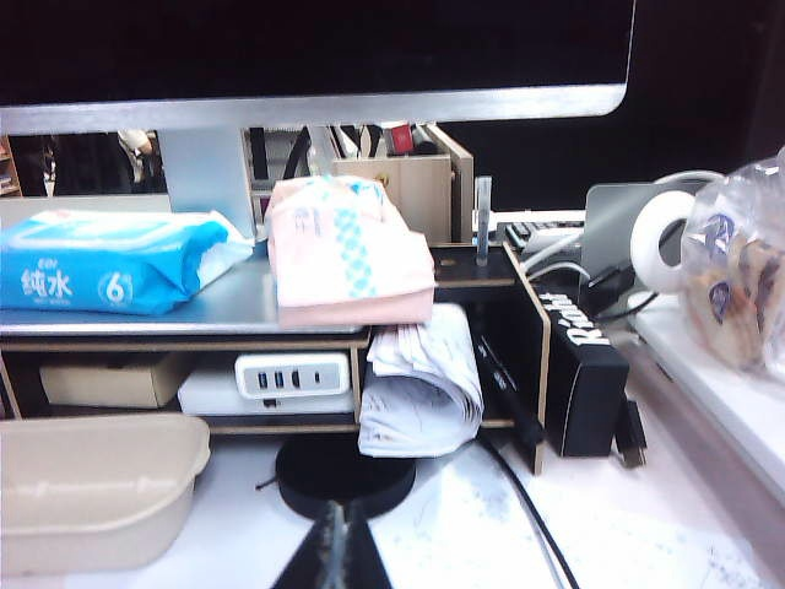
<question>How far do I shift left or right to line up with the blue wipes pack @ (x=112, y=265)?</question>
<answer>left 19.1 cm</answer>
<question>Find: distance between gripper tips and the pink pack @ (x=344, y=253).</question>
<answer>approximately 28.0 cm</answer>
<question>Going 60 cm along the direction the fingers point: short of the blue wipes pack @ (x=112, y=265) still? Write 1 for yes and 0 for no.</question>
<answer>0</answer>
